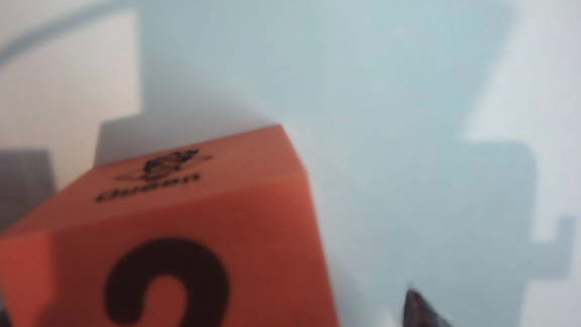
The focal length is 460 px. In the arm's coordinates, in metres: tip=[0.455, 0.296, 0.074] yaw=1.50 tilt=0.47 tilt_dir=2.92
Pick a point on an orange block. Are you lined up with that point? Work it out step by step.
Orange block: at (176, 256)
Spot straight below the gripper: (221, 300)
Offset right in the image ≈ -0.006 m
Offset up in the image ≈ 0.019 m
Image right, in the arm's axes = (cos(yaw), sin(yaw)) = (cos(1.50), sin(1.50)) = (0.071, 0.997)
Image up, in the arm's axes = (-sin(yaw), cos(yaw)) = (-0.997, 0.071)
Move = offset right * image right + offset up * image up = -0.006 * (0.071, 0.997) + 0.019 * (-0.997, 0.071) = (-0.019, -0.005) m
New position = tip + move = (0.455, 0.296) + (-0.019, -0.005) = (0.436, 0.291) m
Length of the move = sqrt((-0.019)^2 + (-0.005)^2) = 0.01965 m
Lined up (within 0.02 m)? 0.01965 < 0.02, so yes
